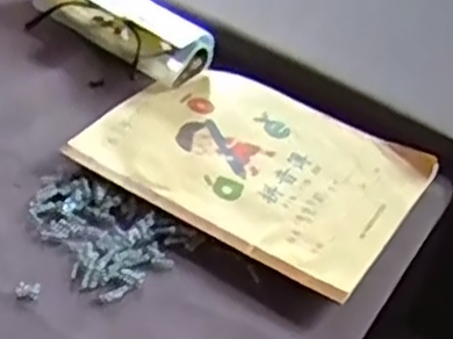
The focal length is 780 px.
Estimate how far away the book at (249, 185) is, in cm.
51.0
